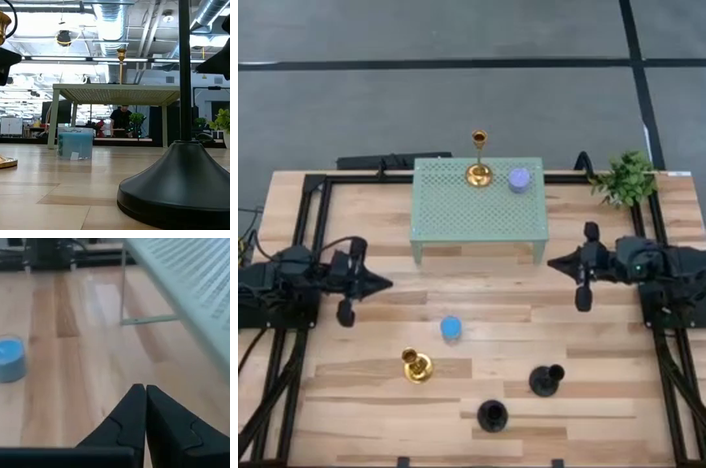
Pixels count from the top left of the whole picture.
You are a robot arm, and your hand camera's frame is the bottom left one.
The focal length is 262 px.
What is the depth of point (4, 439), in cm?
27.2
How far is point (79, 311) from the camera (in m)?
0.483
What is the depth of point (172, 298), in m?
0.219
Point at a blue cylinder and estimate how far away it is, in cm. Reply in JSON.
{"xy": [5, 357], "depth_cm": 32.4}
